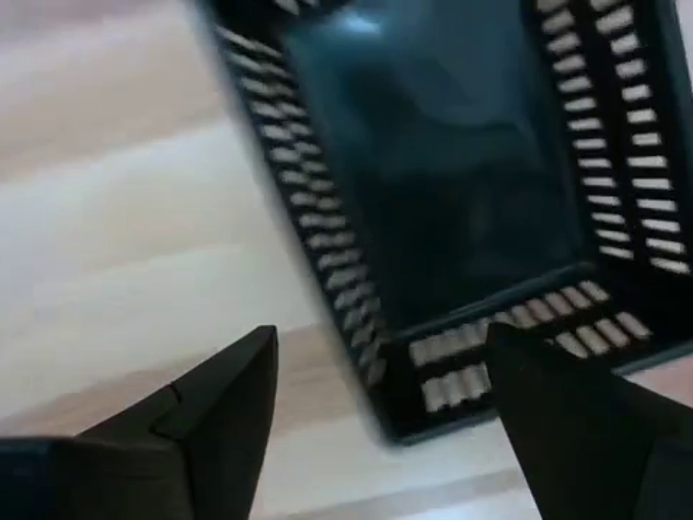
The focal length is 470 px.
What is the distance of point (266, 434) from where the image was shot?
9.4 cm

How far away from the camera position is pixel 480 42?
16.3 centimetres

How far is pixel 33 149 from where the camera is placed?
0.17 meters

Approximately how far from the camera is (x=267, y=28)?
0.504 ft

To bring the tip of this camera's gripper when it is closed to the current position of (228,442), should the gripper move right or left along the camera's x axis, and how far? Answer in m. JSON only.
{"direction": "left", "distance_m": 0.026}

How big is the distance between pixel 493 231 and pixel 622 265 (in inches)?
1.75

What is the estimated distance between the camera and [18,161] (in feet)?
0.57

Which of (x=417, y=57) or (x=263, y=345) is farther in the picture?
(x=417, y=57)

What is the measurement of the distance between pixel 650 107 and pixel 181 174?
0.15 metres

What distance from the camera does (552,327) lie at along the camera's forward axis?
0.16 metres

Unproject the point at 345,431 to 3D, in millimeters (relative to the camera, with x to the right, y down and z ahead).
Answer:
(0, 76, 206)

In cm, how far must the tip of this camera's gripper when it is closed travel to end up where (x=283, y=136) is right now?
6.7

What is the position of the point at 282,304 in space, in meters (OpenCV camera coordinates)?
(-0.026, 0.018, 0.190)

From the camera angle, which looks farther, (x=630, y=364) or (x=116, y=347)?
(x=116, y=347)

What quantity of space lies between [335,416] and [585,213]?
13.0 cm

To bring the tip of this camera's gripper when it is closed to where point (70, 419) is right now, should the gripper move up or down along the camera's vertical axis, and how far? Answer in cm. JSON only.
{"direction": "down", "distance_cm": 5.1}

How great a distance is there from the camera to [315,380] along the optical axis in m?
0.20

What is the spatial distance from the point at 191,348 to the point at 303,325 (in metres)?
0.05

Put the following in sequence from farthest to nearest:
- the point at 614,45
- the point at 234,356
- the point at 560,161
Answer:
1. the point at 560,161
2. the point at 614,45
3. the point at 234,356

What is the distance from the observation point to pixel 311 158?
0.517 feet

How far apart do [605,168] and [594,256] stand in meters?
0.04

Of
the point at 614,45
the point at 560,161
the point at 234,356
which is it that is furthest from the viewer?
the point at 560,161

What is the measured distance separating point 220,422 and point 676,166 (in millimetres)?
128

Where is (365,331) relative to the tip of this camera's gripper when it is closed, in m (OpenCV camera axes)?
(-0.002, 0.003, 0.045)

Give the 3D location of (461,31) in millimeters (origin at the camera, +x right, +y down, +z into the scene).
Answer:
(39, -79, 162)

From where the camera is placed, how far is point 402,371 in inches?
6.45
